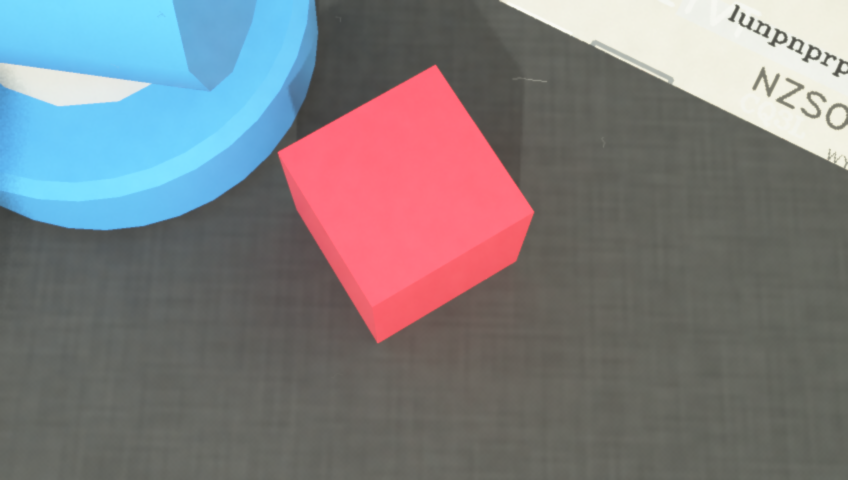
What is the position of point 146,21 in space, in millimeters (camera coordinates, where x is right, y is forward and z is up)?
(-57, 217, 45)

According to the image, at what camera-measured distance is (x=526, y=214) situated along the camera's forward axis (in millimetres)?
272

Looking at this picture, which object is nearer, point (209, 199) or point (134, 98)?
point (134, 98)

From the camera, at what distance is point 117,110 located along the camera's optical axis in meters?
0.293

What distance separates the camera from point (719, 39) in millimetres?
340

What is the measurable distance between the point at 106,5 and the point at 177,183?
3.45 inches

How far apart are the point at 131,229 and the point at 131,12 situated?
117 millimetres

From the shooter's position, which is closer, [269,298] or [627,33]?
[269,298]

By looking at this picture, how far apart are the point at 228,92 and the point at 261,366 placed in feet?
0.260

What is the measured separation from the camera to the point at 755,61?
338 mm

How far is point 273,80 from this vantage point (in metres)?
0.298

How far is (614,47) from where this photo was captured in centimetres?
33.9

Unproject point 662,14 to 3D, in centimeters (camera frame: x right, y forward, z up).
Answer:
(7.7, 34.2, 7.3)

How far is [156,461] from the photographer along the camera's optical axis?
301 mm

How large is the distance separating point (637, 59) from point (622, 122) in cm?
2.2

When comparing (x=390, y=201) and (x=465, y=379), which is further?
(x=465, y=379)

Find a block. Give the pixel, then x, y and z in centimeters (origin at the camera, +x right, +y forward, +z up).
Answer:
(407,202), at (-0.4, 27.3, 1.0)

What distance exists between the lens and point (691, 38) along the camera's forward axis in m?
0.340
